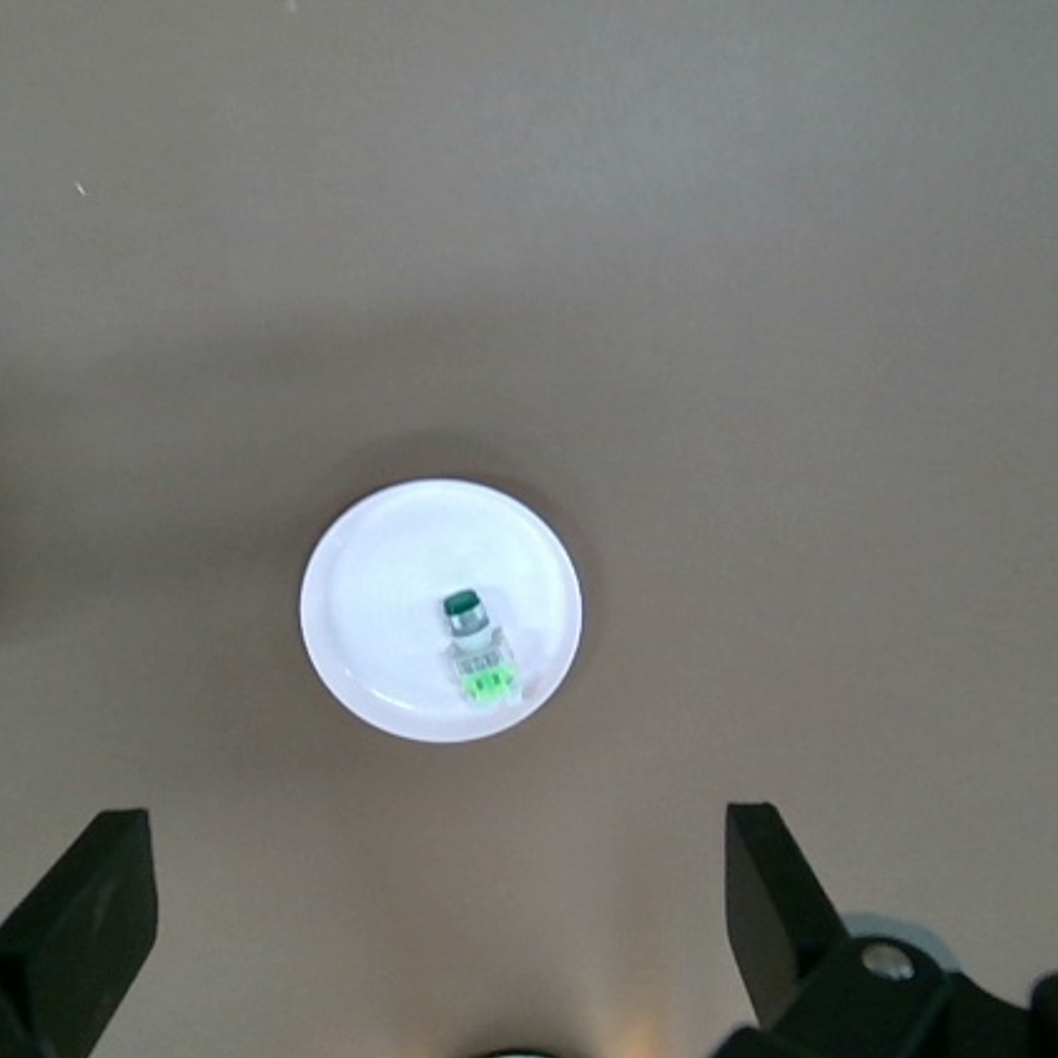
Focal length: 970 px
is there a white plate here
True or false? true
